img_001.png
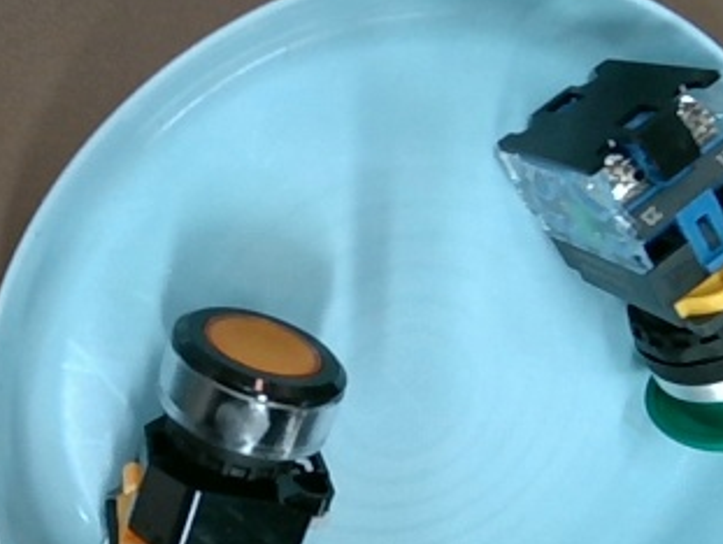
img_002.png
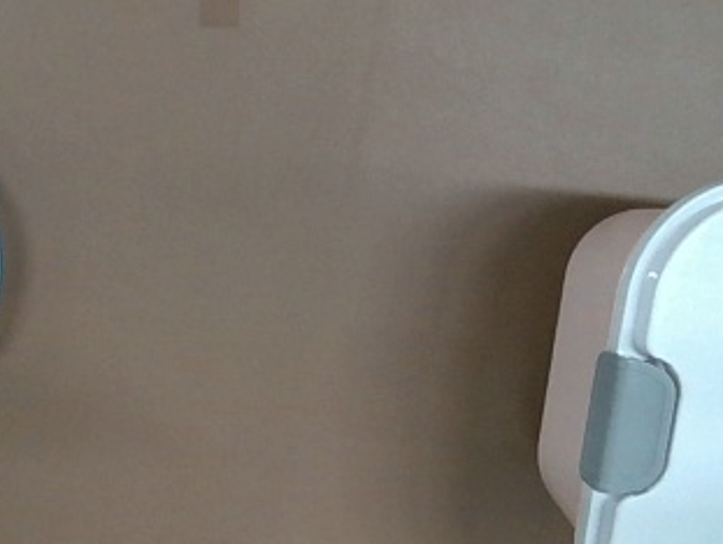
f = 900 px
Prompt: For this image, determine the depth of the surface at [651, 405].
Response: Looks like 43.4 centimetres.

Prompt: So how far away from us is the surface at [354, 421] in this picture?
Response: It's 57.4 centimetres away.

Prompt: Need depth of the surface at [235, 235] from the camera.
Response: The depth is 54.6 centimetres.

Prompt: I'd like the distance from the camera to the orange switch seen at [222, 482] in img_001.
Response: The camera is 16.8 centimetres from the orange switch seen at [222, 482] in img_001.

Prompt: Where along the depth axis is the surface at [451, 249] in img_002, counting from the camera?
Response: 57.0 centimetres or so.

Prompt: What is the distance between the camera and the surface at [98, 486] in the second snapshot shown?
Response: Its depth is about 55.2 centimetres.

